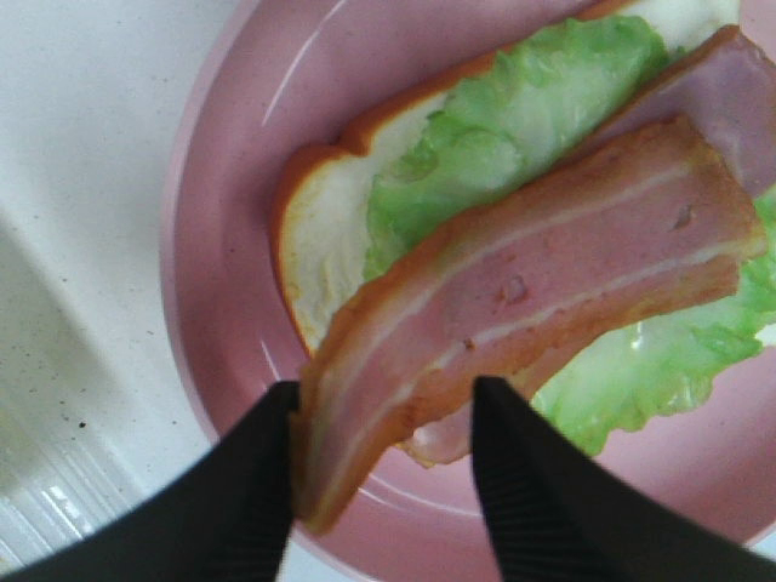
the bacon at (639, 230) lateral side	Right.
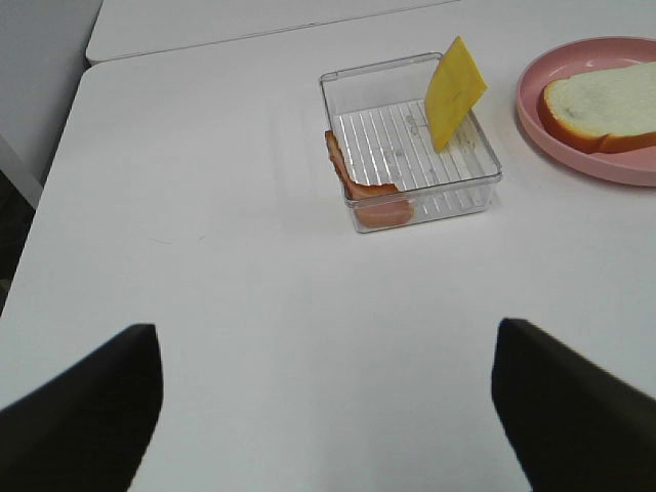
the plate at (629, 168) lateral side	Right.
